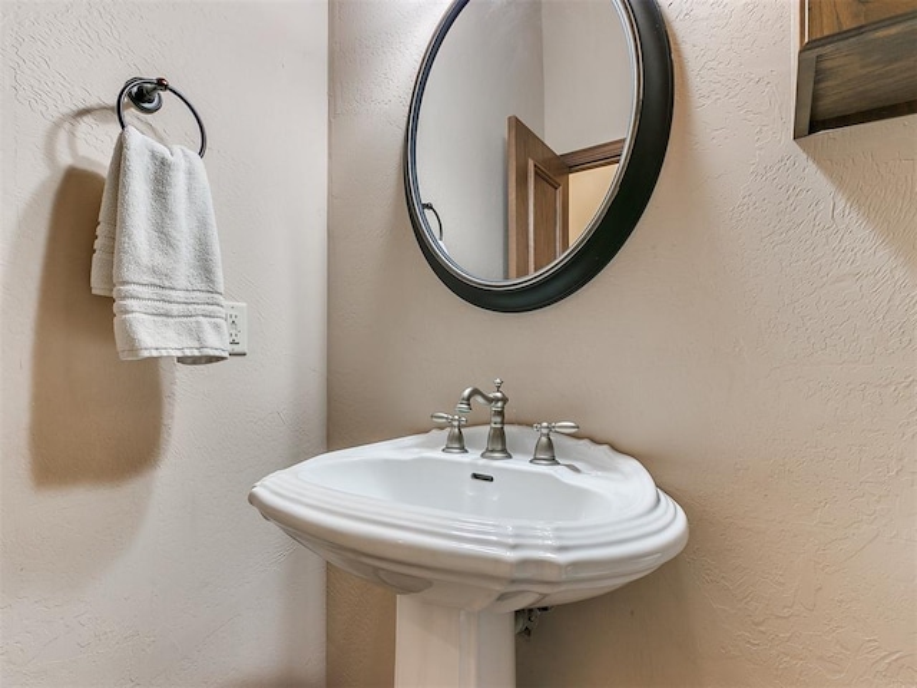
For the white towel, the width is 19.3 centimetres.
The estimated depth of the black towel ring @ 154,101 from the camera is 98.1 centimetres.
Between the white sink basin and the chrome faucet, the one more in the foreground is the white sink basin.
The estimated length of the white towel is 36.0 centimetres.
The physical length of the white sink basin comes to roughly 50.7 centimetres.
